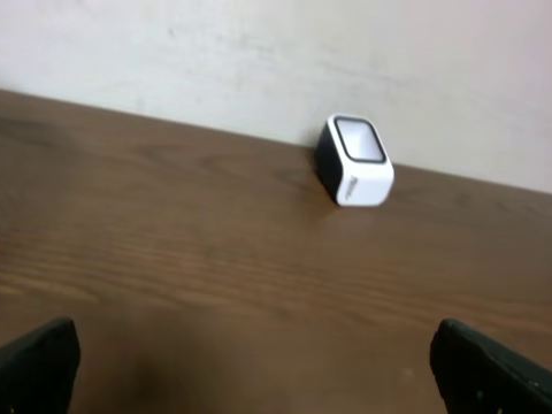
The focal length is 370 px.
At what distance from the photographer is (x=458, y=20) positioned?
0.56 m

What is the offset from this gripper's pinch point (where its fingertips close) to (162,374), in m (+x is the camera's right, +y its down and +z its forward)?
(-0.081, 0.095, 0.187)

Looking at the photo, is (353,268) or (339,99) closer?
(353,268)

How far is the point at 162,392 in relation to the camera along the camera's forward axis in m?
0.27

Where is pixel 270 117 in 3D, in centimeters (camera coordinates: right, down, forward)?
(-1.0, -14.3, 60.3)

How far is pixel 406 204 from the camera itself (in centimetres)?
59.6

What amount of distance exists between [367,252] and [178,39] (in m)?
0.38

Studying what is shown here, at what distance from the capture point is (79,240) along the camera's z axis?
1.150 feet

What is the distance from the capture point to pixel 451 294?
0.46 meters

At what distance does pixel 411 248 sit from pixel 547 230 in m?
0.34

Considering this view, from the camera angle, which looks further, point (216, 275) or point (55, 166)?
point (55, 166)

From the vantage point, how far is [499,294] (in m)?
0.49

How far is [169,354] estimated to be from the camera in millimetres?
295

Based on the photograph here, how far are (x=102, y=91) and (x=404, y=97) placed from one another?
470mm

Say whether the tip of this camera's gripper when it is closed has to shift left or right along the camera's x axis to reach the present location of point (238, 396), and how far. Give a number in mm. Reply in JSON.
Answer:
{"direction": "left", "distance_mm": 22}

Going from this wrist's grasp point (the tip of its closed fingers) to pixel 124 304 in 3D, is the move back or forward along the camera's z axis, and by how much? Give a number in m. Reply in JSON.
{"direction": "forward", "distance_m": 0.221}

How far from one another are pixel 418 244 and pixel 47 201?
460mm

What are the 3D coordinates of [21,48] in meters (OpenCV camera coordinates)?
(-0.346, -0.215, 0.481)

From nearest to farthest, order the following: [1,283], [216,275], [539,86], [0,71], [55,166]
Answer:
[1,283] → [216,275] → [55,166] → [0,71] → [539,86]

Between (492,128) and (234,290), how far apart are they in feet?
1.89

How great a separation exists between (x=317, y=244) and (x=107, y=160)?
0.926 ft

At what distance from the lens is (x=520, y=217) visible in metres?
0.68

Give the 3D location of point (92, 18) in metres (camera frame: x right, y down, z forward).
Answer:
(-0.243, -0.248, 0.475)

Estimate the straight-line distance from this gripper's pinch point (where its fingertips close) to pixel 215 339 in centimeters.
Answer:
24.2

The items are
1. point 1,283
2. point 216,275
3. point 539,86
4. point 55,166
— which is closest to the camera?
point 1,283

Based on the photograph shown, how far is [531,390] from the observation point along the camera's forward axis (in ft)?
0.21

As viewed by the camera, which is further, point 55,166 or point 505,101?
point 505,101
